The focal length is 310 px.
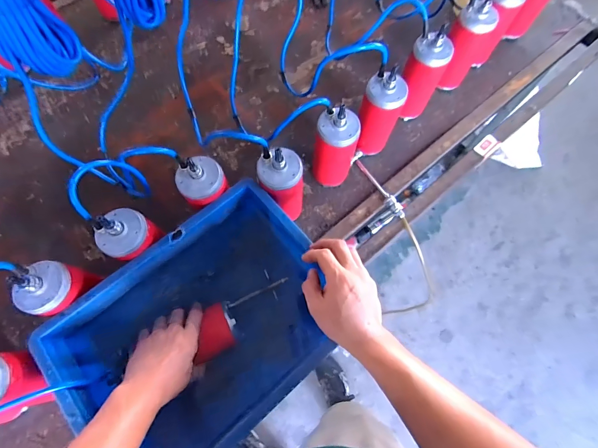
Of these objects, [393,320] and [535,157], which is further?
[535,157]

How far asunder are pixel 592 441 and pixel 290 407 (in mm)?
1120

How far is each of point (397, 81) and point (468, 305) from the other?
109.9 cm

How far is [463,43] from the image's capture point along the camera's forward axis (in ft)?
2.271

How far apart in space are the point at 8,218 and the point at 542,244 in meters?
1.808

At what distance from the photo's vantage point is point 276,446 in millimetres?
1145

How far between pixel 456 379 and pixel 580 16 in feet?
4.020

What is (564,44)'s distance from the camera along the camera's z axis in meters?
0.797

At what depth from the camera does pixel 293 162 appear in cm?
51.0

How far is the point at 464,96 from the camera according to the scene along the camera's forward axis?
76.6 centimetres

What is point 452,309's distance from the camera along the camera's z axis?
1.302 meters

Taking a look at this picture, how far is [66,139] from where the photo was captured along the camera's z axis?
0.704 m

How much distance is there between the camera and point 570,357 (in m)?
1.271

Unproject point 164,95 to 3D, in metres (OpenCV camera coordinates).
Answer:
(-0.321, -0.307, 0.751)

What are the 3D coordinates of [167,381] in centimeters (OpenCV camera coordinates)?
(-17.9, 21.4, 42.9)

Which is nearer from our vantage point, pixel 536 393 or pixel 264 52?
pixel 264 52

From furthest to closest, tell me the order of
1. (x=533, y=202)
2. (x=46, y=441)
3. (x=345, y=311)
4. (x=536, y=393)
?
1. (x=533, y=202)
2. (x=536, y=393)
3. (x=46, y=441)
4. (x=345, y=311)

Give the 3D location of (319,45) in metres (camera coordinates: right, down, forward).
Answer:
(0.053, -0.452, 0.797)

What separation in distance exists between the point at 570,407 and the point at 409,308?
68.6 cm

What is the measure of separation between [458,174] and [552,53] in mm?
429

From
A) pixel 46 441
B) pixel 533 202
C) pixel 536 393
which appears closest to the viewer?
pixel 46 441

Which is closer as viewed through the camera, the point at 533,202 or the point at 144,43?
the point at 144,43

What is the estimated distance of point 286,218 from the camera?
50.9cm
